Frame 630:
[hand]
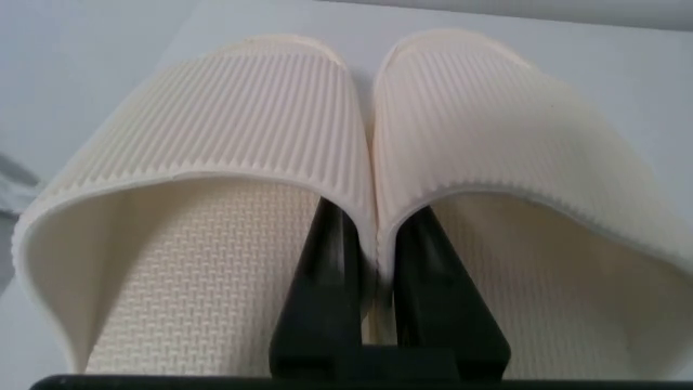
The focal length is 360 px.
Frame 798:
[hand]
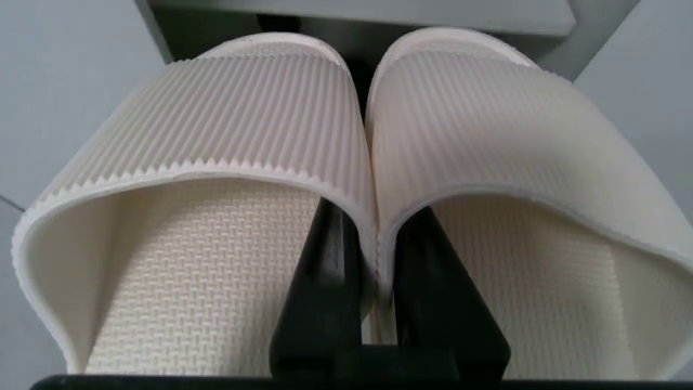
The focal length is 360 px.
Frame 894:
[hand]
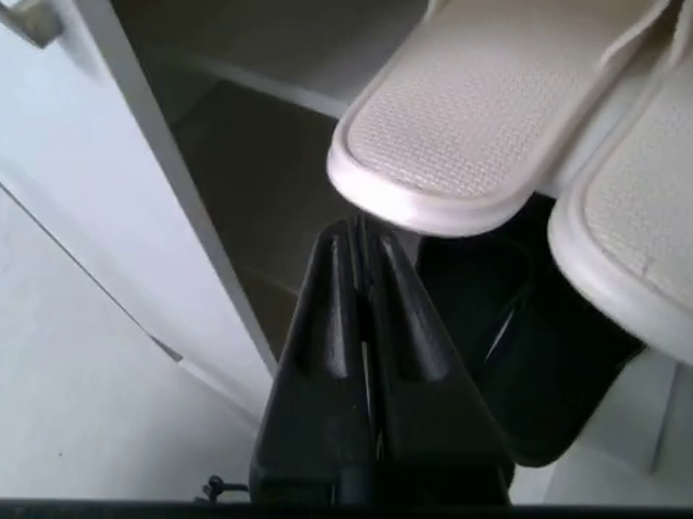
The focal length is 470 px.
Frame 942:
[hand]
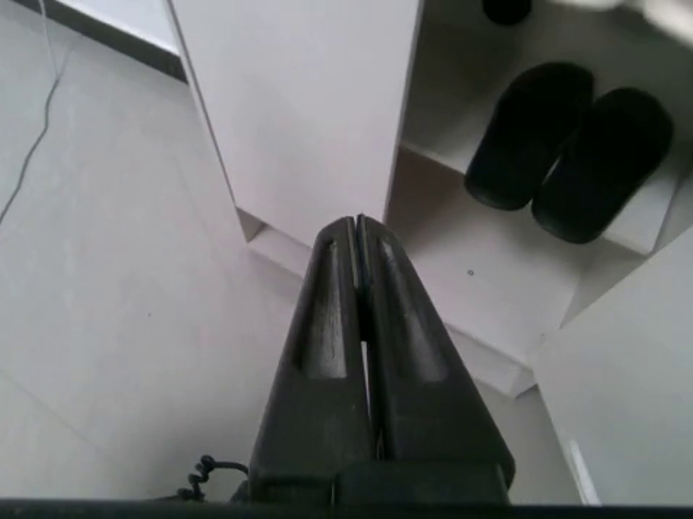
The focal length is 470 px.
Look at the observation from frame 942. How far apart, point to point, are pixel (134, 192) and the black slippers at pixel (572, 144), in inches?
Looks like 34.4 inches.
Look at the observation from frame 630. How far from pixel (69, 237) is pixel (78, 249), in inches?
Around 0.3 inches, point to point.
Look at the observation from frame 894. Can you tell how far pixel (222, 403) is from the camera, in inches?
Around 29.4 inches.
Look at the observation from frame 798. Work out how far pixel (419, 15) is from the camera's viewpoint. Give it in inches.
Close to 11.8 inches.
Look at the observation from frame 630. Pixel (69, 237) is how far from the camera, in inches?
Depth: 6.0 inches.
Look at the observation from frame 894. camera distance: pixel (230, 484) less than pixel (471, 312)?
no
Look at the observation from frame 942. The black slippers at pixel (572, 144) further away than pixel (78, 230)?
no
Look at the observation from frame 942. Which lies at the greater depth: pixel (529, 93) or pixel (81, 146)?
It would be pixel (81, 146).
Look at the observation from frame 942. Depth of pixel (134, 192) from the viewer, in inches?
40.3 inches, roughly.
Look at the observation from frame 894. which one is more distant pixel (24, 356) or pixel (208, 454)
Pixel (24, 356) is farther.
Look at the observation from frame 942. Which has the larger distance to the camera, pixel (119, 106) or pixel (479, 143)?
I'd go with pixel (119, 106).
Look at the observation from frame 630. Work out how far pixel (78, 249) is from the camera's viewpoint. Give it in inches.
Its depth is about 6.2 inches.
